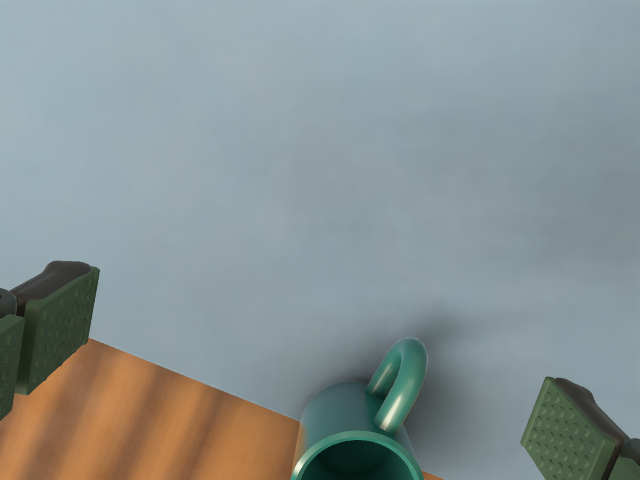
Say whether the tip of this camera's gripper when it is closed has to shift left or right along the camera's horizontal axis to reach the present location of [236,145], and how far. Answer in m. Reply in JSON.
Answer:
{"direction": "left", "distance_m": 0.040}

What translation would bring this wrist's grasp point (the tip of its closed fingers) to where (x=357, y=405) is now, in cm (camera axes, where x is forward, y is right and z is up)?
(7.6, 1.7, -3.7)

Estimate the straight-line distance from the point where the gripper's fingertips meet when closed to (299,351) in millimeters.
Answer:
110

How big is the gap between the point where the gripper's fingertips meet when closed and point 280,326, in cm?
10.7

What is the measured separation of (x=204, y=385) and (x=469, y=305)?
14.4 centimetres

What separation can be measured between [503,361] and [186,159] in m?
0.186

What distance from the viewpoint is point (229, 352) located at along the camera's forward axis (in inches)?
10.79

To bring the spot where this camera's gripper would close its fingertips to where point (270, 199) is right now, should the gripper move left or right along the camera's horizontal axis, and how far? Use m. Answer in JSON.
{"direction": "left", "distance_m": 0.024}

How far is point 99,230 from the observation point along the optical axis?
0.266m

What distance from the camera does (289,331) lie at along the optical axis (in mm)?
272

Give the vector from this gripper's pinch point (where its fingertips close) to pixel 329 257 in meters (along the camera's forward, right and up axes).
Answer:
(0.100, 0.005, 0.028)

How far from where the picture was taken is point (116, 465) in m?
0.296

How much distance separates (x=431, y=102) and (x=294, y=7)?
0.253 ft

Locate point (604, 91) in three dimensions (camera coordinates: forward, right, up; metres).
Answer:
(0.254, 0.133, 0.069)

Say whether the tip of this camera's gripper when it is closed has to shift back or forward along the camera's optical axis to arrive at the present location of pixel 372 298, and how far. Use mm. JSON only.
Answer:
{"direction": "forward", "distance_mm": 103}

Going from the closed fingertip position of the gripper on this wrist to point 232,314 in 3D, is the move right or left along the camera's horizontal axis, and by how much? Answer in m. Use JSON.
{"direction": "left", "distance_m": 0.043}

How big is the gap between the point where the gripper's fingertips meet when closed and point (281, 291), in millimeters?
105

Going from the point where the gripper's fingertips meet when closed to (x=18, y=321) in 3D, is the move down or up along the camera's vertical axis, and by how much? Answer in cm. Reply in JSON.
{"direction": "up", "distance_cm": 1.9}

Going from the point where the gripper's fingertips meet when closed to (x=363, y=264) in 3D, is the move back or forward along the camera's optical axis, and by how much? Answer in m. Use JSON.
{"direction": "forward", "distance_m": 0.101}

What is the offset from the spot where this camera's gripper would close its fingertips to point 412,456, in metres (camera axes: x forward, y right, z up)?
(0.053, 0.038, -0.051)
